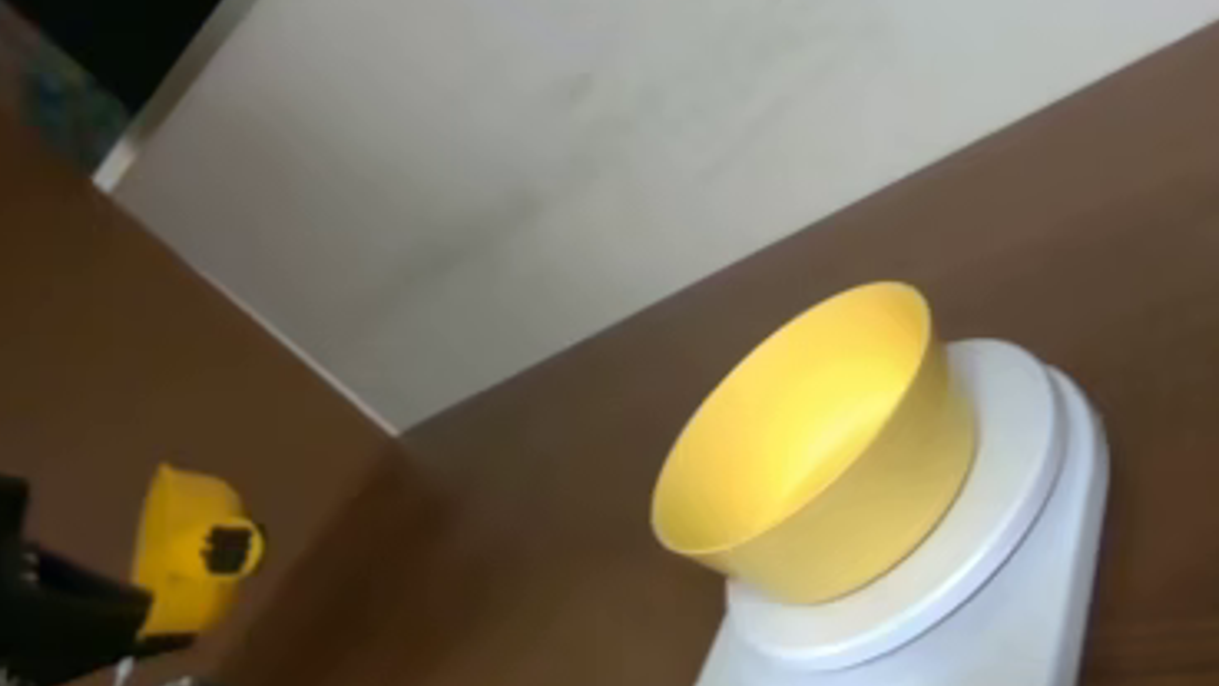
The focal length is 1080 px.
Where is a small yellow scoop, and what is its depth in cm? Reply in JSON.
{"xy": [203, 545], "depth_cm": 40.7}
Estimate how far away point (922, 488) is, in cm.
33.2
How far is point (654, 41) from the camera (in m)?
0.700
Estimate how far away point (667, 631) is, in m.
0.485
